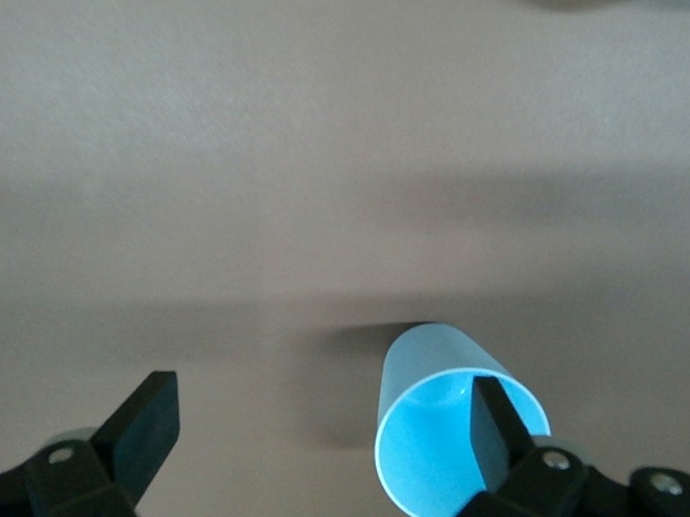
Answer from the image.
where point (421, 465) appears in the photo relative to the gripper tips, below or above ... Below.
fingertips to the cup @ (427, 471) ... Right 45 millimetres / down 71 millimetres / forward 74 millimetres.
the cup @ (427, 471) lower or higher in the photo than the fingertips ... Lower.
